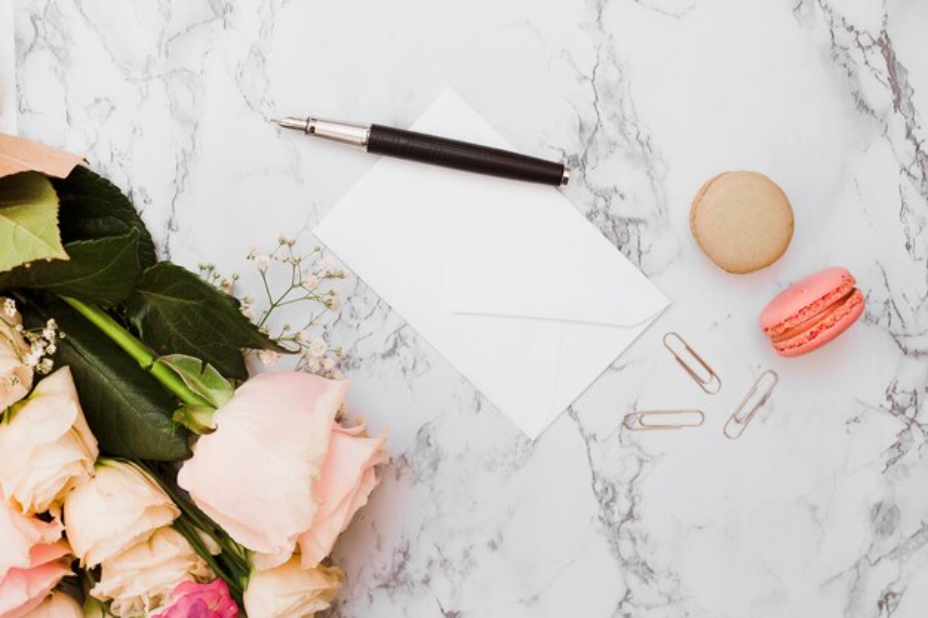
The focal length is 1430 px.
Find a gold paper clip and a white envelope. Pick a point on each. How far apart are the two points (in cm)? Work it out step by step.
Gold paper clip: pixel (663, 420), depth ≈ 61.5 cm
White envelope: pixel (494, 274), depth ≈ 61.4 cm
Difference across the image ≈ 9.6 cm
Depth difference = 61.5 - 61.4 = 0.1 cm
Total distance = √(difference across the image² + depth difference²) = √(9.6² + 0.1²) = 9.6 cm
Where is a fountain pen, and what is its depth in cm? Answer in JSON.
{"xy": [435, 150], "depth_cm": 60.2}
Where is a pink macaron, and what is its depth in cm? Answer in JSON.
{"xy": [813, 311], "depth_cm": 59.1}
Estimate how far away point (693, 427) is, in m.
0.61
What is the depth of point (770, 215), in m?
0.59
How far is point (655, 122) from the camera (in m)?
0.61
